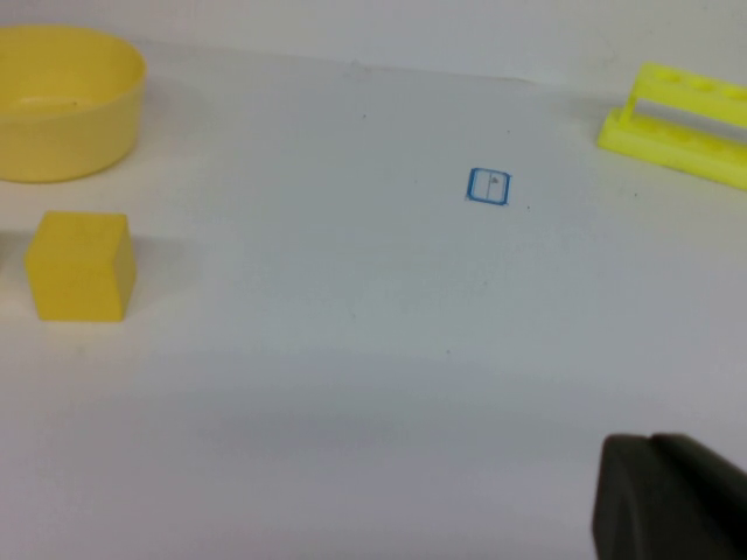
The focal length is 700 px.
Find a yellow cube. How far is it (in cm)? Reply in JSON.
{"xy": [79, 267], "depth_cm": 30.6}
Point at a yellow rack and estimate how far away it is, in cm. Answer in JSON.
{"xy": [683, 121], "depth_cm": 51.9}
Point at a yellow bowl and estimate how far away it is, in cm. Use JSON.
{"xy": [57, 117], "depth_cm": 37.1}
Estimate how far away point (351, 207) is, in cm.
41.9
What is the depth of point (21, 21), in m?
0.55
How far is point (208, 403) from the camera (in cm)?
30.2
